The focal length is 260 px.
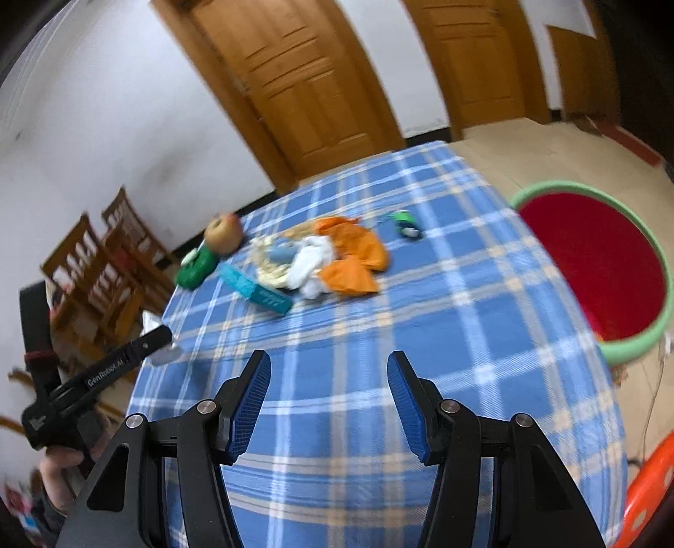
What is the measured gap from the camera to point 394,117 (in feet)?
4.574

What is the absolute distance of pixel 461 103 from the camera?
4.603ft

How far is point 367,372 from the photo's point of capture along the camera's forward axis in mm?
184

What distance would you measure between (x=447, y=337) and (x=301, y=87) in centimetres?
194.0

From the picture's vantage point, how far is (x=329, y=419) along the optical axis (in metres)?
0.172

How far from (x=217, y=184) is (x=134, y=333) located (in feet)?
4.591

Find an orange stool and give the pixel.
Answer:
(649, 498)

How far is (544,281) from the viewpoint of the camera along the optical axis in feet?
0.516

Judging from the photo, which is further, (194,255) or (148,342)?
(194,255)

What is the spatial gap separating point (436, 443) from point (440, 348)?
117mm

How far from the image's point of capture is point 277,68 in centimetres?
131.5

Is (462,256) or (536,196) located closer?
(462,256)

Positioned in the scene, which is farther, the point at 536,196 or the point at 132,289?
the point at 132,289

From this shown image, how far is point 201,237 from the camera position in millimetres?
2078

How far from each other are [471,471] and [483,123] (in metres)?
2.305

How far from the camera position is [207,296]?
0.365m

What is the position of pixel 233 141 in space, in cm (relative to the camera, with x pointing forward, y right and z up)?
(148.9, -67.1, 100.2)

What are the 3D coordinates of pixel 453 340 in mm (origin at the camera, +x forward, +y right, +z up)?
(170, 87, -37)
